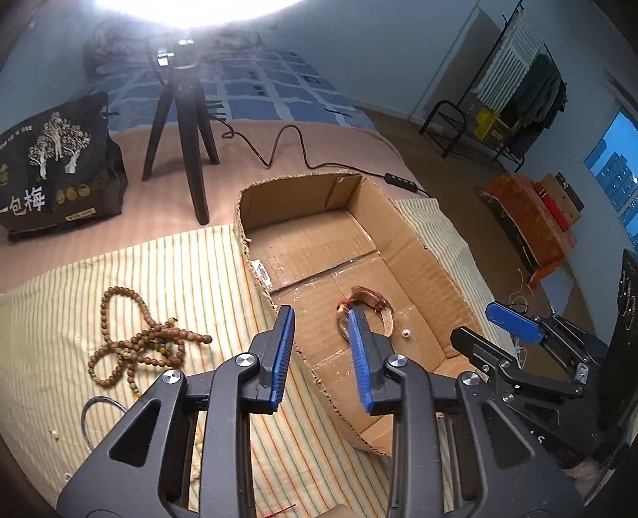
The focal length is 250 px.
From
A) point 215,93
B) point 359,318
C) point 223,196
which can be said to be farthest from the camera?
point 215,93

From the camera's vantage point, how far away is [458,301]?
0.760 ft

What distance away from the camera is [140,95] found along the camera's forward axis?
401 millimetres

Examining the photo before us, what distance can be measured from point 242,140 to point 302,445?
43.1cm

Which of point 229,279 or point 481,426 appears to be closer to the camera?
point 481,426

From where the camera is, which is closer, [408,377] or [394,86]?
[408,377]

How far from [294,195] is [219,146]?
193 millimetres

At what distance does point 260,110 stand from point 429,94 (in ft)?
6.012

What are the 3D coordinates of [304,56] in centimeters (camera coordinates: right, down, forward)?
(-9.3, -119.5, 115.5)

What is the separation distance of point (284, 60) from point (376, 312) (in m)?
1.140

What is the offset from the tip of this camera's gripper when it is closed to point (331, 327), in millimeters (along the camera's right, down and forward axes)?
(12, 39, 101)

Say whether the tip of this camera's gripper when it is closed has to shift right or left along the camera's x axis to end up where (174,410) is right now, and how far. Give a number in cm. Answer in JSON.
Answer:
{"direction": "left", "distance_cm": 4.3}

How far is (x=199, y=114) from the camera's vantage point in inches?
9.10

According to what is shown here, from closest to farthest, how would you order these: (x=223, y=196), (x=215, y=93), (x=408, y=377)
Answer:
1. (x=408, y=377)
2. (x=223, y=196)
3. (x=215, y=93)

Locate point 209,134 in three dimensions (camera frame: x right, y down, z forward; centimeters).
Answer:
(-14.3, -15.3, 27.1)

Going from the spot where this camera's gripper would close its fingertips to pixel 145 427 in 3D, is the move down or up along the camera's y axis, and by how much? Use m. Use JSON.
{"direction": "down", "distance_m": 0.019}

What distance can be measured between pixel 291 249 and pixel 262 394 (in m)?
0.204

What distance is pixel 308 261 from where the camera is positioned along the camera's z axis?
263 millimetres

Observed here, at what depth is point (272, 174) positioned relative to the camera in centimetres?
34.4

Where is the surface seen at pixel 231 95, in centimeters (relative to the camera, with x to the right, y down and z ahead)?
(-22.0, -39.2, 49.9)

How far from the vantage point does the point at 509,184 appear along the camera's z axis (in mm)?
1157

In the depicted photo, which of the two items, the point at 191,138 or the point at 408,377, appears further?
the point at 191,138

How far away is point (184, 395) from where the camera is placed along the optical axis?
0.204ft

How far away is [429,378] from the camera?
2.68 inches

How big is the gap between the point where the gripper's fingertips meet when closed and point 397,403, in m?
0.072

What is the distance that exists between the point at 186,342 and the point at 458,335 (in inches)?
8.62

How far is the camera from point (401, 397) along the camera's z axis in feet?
0.209
